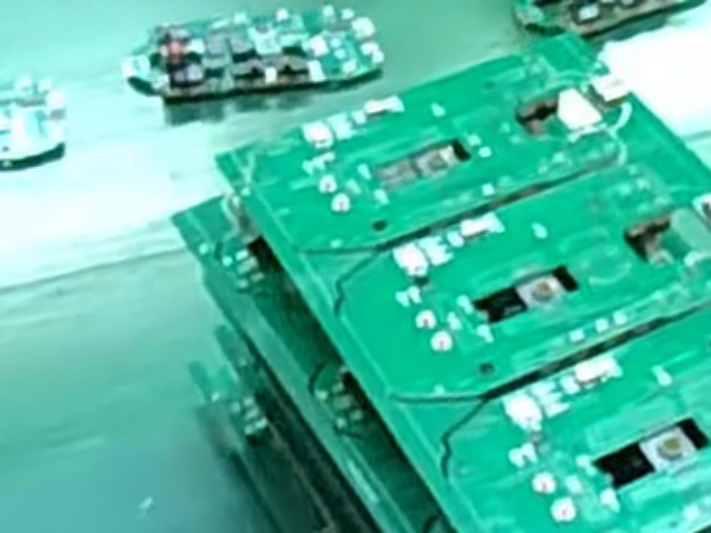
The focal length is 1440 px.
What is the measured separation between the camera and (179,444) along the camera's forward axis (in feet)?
1.370

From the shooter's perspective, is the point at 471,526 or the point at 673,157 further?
the point at 673,157

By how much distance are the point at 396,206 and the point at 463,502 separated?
0.083 metres

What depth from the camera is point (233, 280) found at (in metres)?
0.360

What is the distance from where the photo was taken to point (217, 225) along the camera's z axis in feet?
1.220

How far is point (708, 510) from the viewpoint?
29.9 cm

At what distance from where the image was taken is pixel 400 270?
0.338 m

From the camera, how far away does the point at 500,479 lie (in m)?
0.301

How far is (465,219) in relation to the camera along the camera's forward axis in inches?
13.77

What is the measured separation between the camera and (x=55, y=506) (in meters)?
0.400

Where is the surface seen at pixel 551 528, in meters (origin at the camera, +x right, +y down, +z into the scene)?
(0.039, 0.052, 0.295)

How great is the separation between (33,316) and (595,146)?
19.1cm

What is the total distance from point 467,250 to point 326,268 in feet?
0.112

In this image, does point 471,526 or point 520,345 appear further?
point 520,345

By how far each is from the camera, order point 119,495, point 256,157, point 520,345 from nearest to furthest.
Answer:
1. point 520,345
2. point 256,157
3. point 119,495

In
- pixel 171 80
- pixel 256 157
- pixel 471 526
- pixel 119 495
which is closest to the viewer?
pixel 471 526

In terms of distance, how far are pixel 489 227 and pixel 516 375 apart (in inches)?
1.73

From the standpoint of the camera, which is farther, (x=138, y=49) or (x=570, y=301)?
(x=138, y=49)

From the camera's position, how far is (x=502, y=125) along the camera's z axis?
0.371 m

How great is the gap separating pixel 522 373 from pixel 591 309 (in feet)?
0.083

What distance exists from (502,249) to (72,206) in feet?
0.671

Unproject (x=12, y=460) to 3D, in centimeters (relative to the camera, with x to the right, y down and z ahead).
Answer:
(-9.8, 5.5, 41.1)

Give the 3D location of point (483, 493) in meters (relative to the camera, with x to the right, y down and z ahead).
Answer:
(0.026, 0.046, 0.299)
